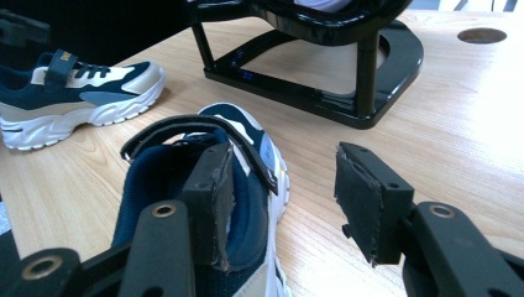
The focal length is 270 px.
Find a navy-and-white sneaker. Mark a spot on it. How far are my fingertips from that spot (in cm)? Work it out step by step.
Where the fingertips would meet: at (282, 163), depth ≈ 11.2 cm
Navy-and-white sneaker: at (69, 93), depth ≈ 33.1 cm
Ahead = object depth - fingertip depth = 33.1 - 11.2 = 21.9 cm
Right of the fingertips ≈ -24.7 cm
Down from the fingertips ≈ -7.4 cm
Distance = √(ahead² + right² + down²) = √(21.9² + (-24.7)² + (-7.4)²) = 33.8 cm
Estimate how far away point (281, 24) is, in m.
0.238
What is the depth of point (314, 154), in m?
0.249
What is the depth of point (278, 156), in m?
0.230
